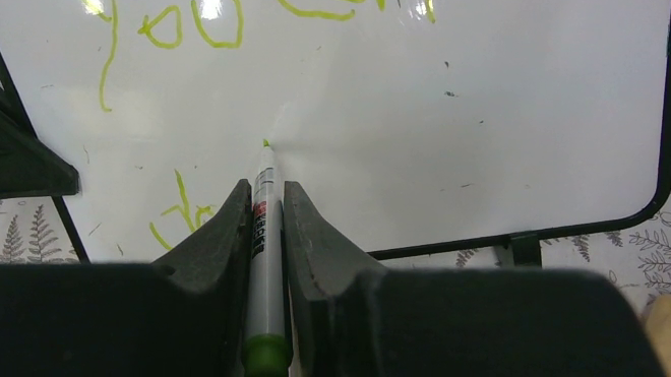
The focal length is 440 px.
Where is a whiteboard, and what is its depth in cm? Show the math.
Position in the image: (440, 69)
Endpoints: (10, 74), (665, 74)
Size in the image = 665 - 10 = 655 px
True size ~ 29.4 cm
Depth = focal length * true size / size in the image = 440 * 29.4 / 655 = 19.7 cm
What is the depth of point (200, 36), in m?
0.197
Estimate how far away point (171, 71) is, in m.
0.205
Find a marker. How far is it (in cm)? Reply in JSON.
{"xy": [266, 351], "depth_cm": 7.9}
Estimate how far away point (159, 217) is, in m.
0.237
